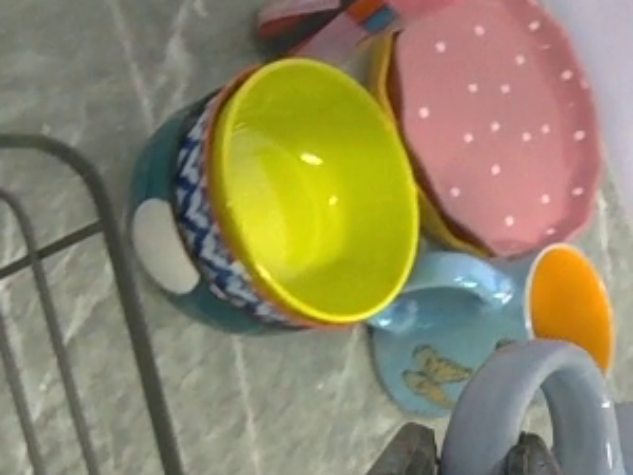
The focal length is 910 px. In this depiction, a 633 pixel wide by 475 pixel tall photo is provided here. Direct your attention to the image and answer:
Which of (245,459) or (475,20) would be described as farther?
(475,20)

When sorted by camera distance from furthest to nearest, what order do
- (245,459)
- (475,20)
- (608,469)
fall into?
(475,20) > (245,459) > (608,469)

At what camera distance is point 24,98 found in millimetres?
428

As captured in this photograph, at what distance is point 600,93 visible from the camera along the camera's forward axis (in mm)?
801

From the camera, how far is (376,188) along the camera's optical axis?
447 mm

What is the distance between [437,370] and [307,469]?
0.087 m

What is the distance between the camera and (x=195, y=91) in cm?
48.9

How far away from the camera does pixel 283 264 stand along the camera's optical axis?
0.441m

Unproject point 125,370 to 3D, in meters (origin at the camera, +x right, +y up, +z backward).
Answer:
(-0.082, -0.060, -0.427)

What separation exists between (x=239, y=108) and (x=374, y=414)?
0.203m

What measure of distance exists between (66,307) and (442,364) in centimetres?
18.8

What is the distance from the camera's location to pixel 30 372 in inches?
15.74

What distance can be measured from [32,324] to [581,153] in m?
0.410

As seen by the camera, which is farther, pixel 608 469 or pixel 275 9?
pixel 275 9

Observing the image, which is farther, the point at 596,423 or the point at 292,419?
the point at 292,419

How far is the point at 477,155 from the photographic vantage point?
1.950 feet

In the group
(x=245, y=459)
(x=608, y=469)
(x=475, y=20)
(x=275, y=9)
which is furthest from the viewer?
(x=475, y=20)

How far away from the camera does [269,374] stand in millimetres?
478

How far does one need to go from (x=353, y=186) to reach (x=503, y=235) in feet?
0.582

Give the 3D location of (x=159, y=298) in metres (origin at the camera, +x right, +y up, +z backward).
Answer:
(-0.070, -0.030, -0.448)

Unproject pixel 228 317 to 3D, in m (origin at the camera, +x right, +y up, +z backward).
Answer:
(-0.036, -0.035, -0.408)

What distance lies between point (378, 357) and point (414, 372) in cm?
2.6

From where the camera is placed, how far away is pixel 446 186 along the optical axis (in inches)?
22.45
